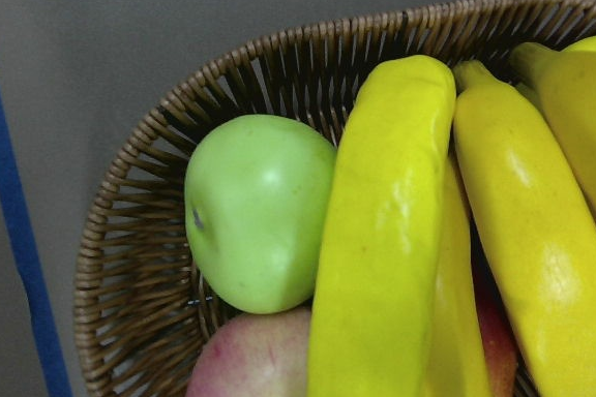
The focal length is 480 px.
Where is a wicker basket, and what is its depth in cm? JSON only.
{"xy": [148, 311], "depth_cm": 20.7}
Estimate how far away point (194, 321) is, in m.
0.222
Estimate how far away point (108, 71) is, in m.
0.213
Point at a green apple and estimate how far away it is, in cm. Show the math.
Pixel: (260, 172)
Edges: (237, 307), (269, 115)
Apparent size = √((269 - 237)² + (307 - 115)²) = 195 px
Real size ≈ 7.2 cm
Depth = focal length × real size / apparent size = 480 × 7.2 / 195 = 17.7 cm
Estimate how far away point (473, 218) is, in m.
0.168
